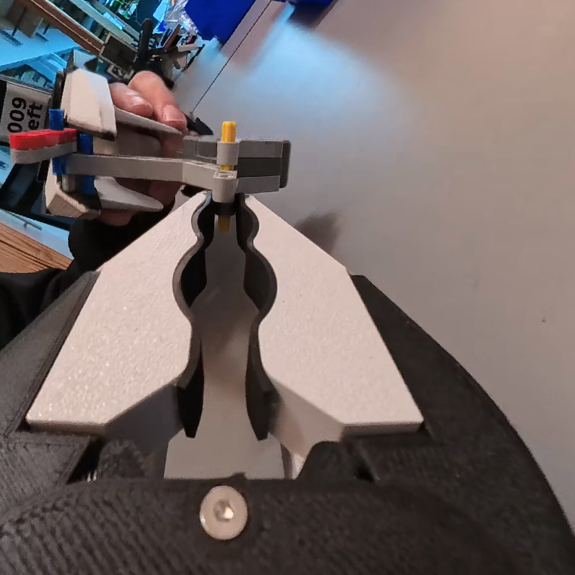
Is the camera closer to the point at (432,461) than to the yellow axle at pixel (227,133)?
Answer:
yes
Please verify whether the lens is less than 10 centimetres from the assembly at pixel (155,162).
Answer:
no
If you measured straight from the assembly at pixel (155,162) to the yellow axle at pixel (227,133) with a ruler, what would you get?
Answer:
around 3.1 centimetres
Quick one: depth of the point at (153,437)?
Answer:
around 7.3 centimetres
